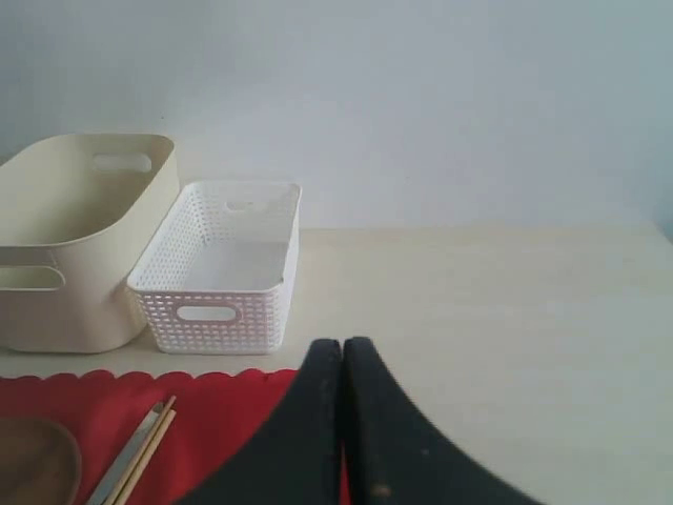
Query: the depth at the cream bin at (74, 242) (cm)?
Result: 44.5 cm
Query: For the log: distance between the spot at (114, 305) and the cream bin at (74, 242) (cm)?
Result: 8.5 cm
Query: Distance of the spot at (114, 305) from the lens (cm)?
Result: 50.3 cm
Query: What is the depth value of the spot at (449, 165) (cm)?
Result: 65.7 cm
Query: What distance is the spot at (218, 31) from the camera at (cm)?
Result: 56.8 cm
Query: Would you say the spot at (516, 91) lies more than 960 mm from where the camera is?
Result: no
